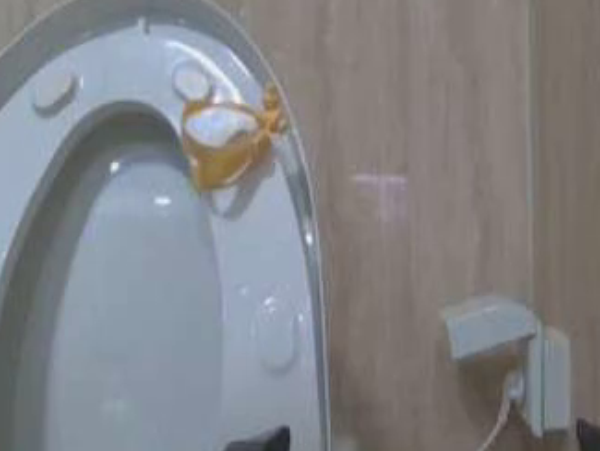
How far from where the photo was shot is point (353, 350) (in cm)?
83.6

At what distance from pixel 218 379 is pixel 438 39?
507 mm

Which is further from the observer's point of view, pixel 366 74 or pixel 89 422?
pixel 366 74

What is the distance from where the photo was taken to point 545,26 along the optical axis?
77.0cm

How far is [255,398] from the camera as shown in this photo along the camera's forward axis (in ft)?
1.69

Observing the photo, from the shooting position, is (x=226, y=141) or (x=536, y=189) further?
(x=536, y=189)

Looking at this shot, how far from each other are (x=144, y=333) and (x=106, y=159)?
0.14 m

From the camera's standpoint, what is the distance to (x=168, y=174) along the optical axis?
2.072 ft

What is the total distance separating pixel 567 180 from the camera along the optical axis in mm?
677

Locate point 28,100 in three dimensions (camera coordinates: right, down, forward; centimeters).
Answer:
(-25.6, -8.9, 64.2)

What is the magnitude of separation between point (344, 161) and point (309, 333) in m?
0.38

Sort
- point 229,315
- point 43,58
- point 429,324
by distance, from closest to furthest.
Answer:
point 229,315
point 43,58
point 429,324

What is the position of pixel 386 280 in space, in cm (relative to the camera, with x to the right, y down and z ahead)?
(12.5, 5.8, 84.6)

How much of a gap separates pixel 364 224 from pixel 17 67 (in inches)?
17.00

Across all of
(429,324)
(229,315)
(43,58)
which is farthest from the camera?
(429,324)

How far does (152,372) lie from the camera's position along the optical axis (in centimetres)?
60.0

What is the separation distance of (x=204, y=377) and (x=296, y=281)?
125 mm

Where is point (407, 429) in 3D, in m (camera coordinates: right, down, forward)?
(0.150, 0.214, 0.818)

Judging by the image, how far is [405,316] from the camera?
839mm

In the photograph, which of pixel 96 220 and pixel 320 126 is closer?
pixel 96 220

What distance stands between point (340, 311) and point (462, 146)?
251 millimetres

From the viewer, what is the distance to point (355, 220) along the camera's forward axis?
0.86 m

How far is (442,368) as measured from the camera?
0.82 meters
